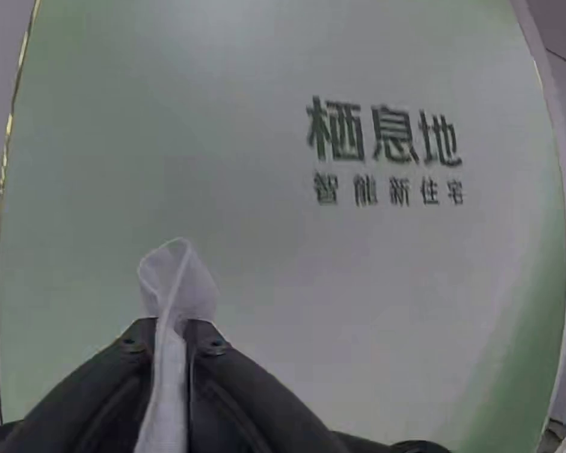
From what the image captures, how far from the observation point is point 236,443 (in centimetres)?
7.2

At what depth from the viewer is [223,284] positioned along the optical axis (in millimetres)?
423

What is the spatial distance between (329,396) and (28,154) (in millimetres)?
530

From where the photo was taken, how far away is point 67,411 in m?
0.058

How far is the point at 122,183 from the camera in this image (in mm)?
383

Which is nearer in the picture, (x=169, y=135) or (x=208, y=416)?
(x=208, y=416)

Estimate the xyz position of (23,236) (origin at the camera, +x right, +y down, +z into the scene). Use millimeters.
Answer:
(-313, 23, 335)

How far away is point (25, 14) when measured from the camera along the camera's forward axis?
738 millimetres

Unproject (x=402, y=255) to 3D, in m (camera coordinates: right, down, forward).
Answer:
(0.185, 0.048, 0.517)

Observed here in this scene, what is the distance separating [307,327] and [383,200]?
0.696 ft

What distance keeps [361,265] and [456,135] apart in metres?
0.307

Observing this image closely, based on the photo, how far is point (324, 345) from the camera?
0.467m

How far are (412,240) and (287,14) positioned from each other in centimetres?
40.3

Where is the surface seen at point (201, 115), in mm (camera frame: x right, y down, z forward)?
(-103, -146, 423)

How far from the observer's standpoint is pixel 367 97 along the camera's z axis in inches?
20.33

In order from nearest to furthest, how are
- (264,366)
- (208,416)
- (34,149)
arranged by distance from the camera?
(208,416) → (34,149) → (264,366)

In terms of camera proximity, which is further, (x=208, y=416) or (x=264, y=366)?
(x=264, y=366)

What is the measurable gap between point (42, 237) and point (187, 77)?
28.8 cm

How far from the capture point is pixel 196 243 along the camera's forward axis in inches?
16.29

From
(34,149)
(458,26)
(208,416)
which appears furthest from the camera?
(458,26)

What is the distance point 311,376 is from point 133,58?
1.650 feet

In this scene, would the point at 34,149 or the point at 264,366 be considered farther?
the point at 264,366

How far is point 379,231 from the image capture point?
0.505m
